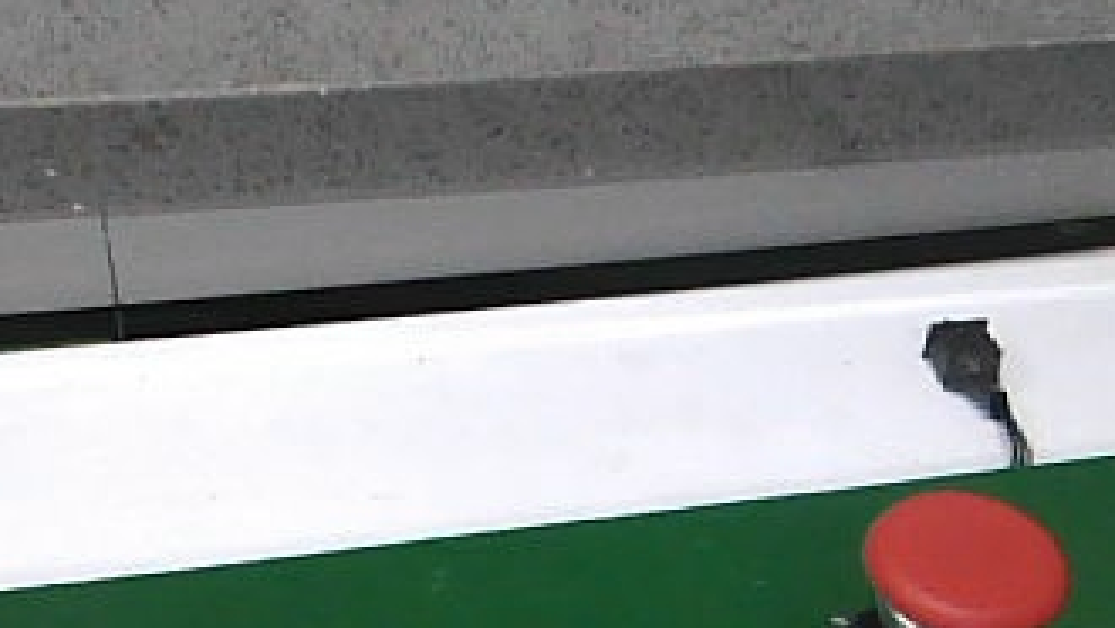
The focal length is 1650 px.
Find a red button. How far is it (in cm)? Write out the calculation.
Position in the image: (954, 558)
Opposite edges: (866, 565), (1066, 565)
Span in the image = 1066 - 866 = 200 px
True span ≈ 3.9 cm
Distance from the camera = focal length × true span / span in the image = 1650 × 3.9 / 200 = 32.2 cm
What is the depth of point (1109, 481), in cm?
43.8
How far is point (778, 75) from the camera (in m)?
0.541
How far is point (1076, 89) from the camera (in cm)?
56.8
